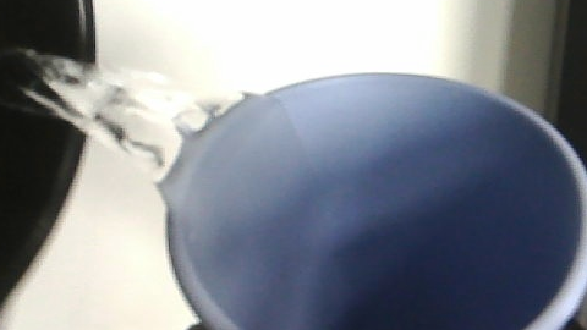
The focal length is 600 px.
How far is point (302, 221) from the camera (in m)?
0.152
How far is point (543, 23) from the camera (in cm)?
36.2
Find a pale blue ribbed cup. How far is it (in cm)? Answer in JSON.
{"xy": [384, 234], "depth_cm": 16.1}
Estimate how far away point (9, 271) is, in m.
0.183
